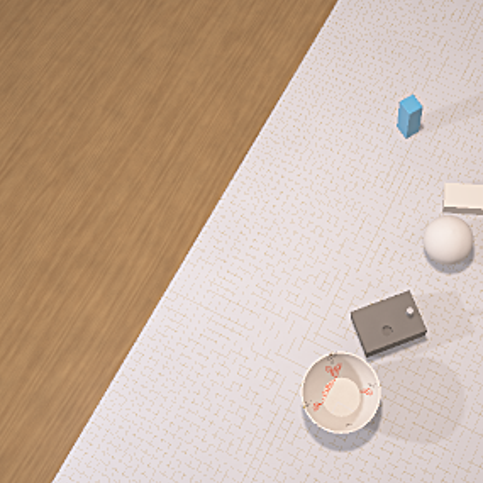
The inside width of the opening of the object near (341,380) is 3 inches.
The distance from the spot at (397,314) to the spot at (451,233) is 4 inches.
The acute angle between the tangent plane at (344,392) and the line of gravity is 90°.
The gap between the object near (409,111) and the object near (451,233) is 5 inches.
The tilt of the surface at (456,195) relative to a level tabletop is 0°.
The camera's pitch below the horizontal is 69°.
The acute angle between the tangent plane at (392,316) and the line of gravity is 90°.
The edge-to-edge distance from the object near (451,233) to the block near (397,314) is 2 inches.
